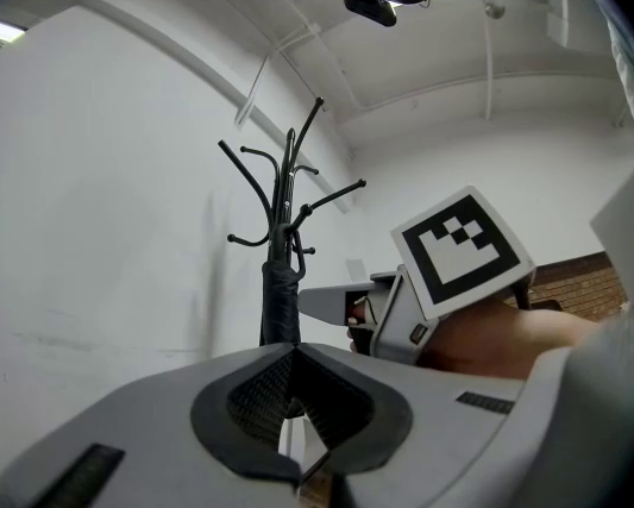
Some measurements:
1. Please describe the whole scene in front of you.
I'm looking up at a black coat rack with curved arms in a white-walled room with pipes along the ceiling. Dark material is bunched around the rack's pole just beyond my grey and black gripper. To the right, a person's arm is beside another grey device carrying a black-and-white square marker.
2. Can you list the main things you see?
I see a black coat rack, a bundle of black material, a second grey device with a black-and-white square marker, part of a person's arm, white walls, ceiling pipes and my own gripper.
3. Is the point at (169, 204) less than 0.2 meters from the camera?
No.
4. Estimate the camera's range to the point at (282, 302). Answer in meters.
0.292 meters.
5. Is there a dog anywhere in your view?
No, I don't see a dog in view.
